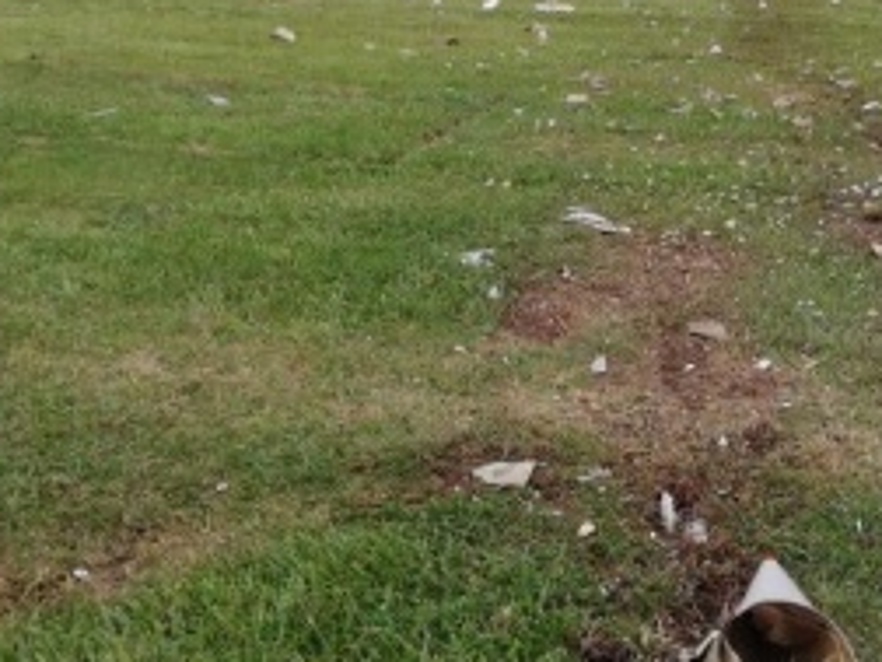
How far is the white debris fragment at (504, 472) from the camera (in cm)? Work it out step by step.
Endpoints: (472, 472), (535, 469)
True span ≈ 12.8 cm
Apparent span = √((535 − 472)² + (472 − 469)²) = 63 px
Focal length ≈ 1580 px
Depth = focal length × true span ÷ apparent span = 1580 × 12.8 ÷ 63 = 321.0 cm
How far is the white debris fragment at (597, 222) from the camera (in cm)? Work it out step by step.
Endpoints: (564, 211), (632, 231)
True span ≈ 23.4 cm
Apparent span = √((632 − 564)² + (231 − 211)²) = 71 px
Depth = focal length × true span ÷ apparent span = 1580 × 23.4 ÷ 71 = 520.7 cm
